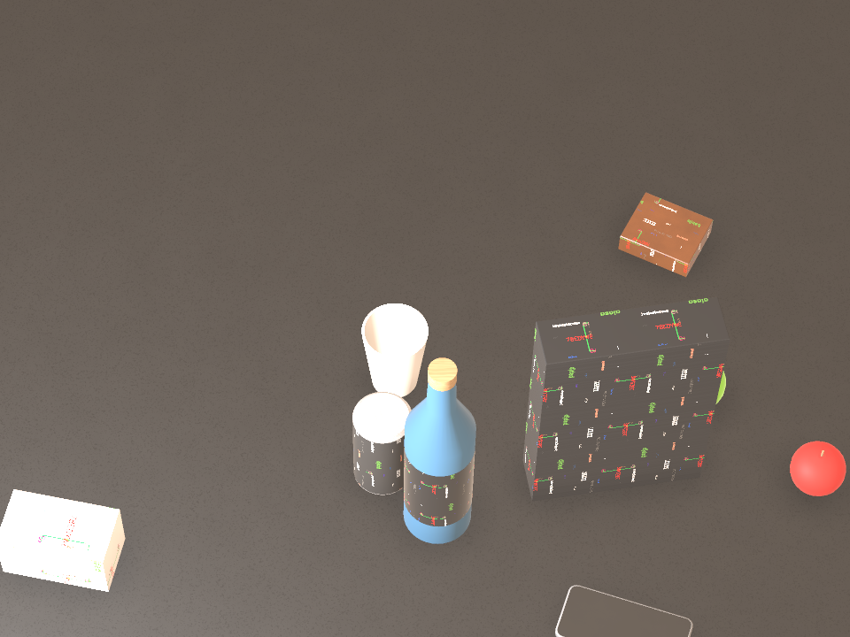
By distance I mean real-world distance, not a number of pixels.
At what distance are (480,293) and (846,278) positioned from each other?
0.44 meters

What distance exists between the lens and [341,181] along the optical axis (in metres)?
2.95

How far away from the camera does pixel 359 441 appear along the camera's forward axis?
103.34 inches

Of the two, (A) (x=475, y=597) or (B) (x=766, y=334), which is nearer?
(A) (x=475, y=597)

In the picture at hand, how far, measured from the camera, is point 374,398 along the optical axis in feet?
8.63

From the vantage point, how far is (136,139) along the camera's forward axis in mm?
2982

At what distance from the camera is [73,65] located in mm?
3047

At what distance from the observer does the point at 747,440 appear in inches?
108.32

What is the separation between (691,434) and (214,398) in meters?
0.55

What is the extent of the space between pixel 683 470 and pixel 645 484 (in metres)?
0.05

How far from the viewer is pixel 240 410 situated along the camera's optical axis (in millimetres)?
2765

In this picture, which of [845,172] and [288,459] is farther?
[845,172]

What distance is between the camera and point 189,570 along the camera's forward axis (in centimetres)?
264.8

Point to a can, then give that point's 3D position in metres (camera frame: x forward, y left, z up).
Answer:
[380,442], at (2.605, 0.049, -0.135)

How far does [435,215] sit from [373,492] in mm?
399

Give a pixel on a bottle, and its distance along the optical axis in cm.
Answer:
[439,460], 251.8 cm

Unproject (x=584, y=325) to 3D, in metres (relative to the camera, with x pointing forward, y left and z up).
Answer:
(2.491, -0.166, -0.007)

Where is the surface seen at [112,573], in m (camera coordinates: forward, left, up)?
(2.637, 0.343, -0.281)
